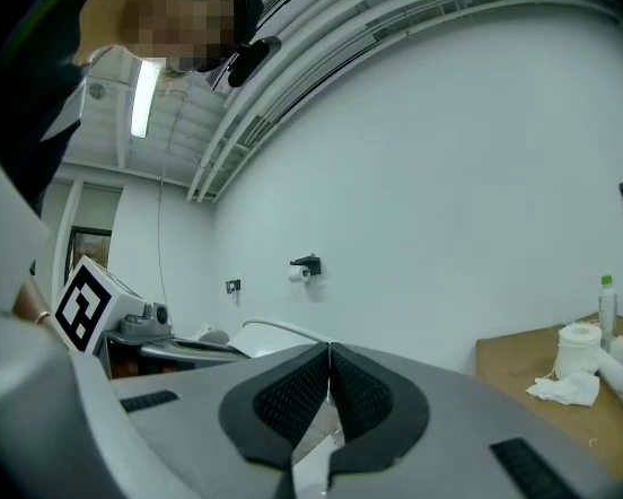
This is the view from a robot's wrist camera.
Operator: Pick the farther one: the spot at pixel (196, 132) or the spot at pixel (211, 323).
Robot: My answer is the spot at pixel (211, 323).
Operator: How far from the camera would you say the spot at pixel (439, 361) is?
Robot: I'd say 0.48 m.
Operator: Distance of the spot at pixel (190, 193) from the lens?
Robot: Its depth is about 2.31 m.
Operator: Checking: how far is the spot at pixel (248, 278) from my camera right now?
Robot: About 1.58 m.
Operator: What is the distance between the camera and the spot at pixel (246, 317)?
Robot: The depth is 1.56 m.
